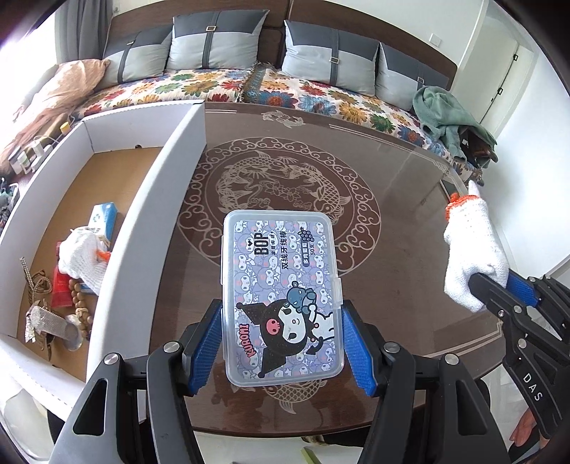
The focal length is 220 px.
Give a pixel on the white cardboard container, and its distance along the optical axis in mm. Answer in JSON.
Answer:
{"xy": [143, 221], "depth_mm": 196}

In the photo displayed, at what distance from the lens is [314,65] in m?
0.890

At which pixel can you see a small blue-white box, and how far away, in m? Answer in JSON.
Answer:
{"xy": [103, 216], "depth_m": 0.255}

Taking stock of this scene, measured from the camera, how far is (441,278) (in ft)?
1.086

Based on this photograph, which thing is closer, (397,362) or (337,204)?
(397,362)

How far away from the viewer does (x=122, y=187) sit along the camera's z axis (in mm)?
318

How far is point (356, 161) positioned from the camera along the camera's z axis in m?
0.456

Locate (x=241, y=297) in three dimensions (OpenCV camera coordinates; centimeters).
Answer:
(-1.8, 2.3, 10.0)

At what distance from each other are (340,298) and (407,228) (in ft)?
1.157

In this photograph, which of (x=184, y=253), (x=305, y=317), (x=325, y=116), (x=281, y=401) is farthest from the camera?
(x=325, y=116)

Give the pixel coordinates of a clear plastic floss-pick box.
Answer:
(281, 296)

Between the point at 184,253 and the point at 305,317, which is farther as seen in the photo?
the point at 184,253

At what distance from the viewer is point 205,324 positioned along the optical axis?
91 mm

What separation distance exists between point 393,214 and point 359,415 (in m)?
0.356

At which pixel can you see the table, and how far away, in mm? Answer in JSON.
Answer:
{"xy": [392, 215], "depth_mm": 388}

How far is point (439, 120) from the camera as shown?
0.849 m

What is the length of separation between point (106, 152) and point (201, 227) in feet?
1.179

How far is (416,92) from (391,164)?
106.3 centimetres

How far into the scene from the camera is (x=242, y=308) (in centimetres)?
9.9

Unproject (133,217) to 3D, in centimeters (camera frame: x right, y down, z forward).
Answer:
(-14.4, -3.0, 18.1)

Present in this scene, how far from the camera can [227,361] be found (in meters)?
0.091
